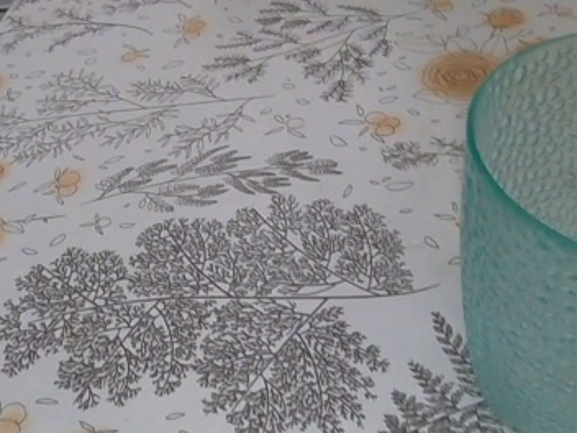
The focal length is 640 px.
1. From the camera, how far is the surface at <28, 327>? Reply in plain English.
The surface at <28, 327> has a depth from the camera of 23.4cm.
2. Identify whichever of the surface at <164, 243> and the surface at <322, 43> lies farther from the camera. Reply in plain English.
Between the surface at <164, 243> and the surface at <322, 43>, the more distant from the lens is the surface at <322, 43>.
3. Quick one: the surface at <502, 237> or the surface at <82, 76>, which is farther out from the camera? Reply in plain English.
Of the two, the surface at <82, 76> and the surface at <502, 237>, the farther is the surface at <82, 76>.
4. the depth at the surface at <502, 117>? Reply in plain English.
The camera sees the surface at <502, 117> at a depth of 15.8cm.
